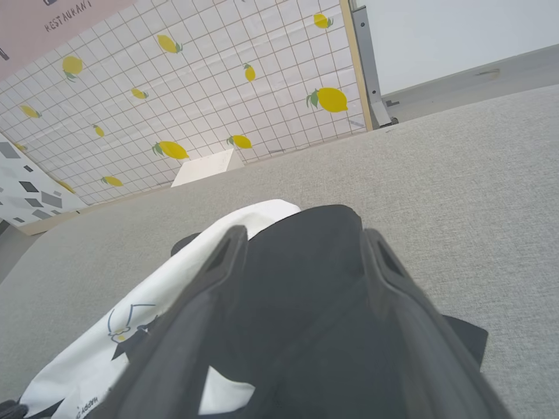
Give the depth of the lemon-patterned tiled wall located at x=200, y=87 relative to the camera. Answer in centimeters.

About 86.6 cm.

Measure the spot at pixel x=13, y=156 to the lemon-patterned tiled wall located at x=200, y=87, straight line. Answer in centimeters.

About 83.5 cm.

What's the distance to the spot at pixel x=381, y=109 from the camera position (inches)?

About 37.8 in.

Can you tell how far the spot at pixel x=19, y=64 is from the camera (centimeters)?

About 85.4 cm.

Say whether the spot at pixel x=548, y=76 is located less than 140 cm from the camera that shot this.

Yes.

